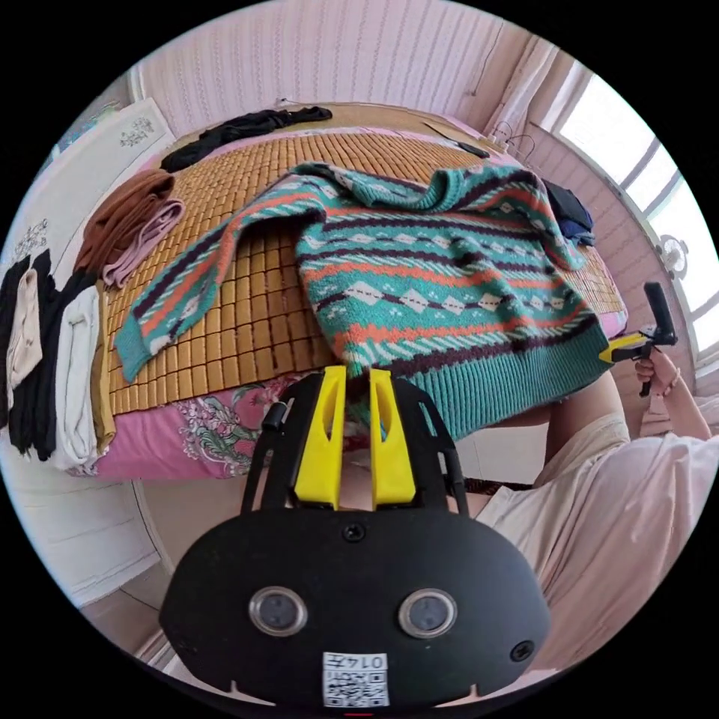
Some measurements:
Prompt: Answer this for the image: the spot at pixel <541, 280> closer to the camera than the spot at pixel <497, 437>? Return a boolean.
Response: true

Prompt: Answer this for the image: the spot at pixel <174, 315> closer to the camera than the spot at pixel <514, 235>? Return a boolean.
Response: true

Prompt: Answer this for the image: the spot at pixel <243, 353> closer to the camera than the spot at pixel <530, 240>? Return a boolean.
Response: true

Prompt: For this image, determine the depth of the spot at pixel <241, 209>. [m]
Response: 0.273 m

